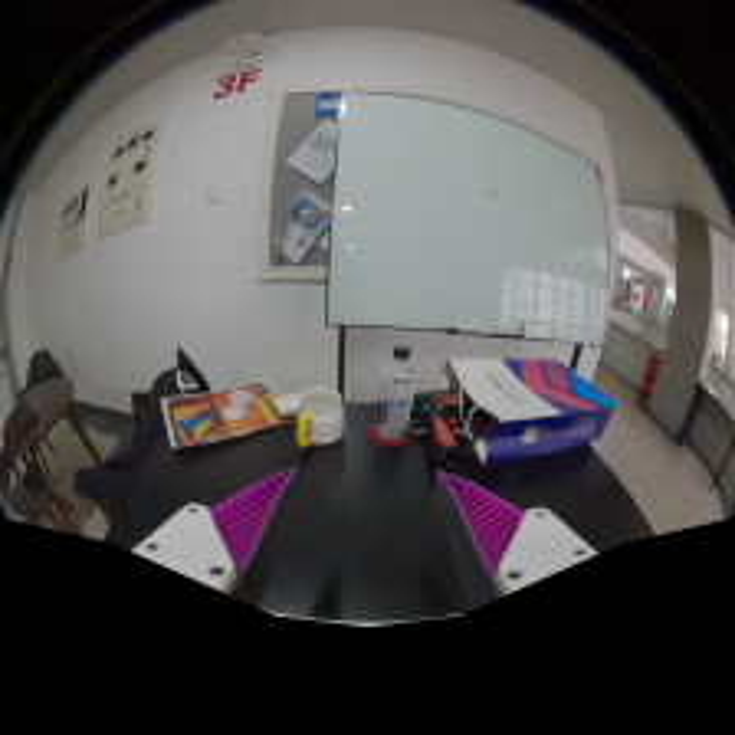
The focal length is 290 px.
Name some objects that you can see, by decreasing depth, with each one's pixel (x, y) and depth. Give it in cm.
1. gray bulletin board: [280, 152]; 99.2 cm
2. whiteboard: [444, 214]; 81.4 cm
3. black and red object: [438, 418]; 57.4 cm
4. colorful magazine: [198, 418]; 55.9 cm
5. blue cardboard box: [533, 408]; 51.3 cm
6. white mug: [319, 421]; 51.1 cm
7. clear plastic bottle: [395, 388]; 51.0 cm

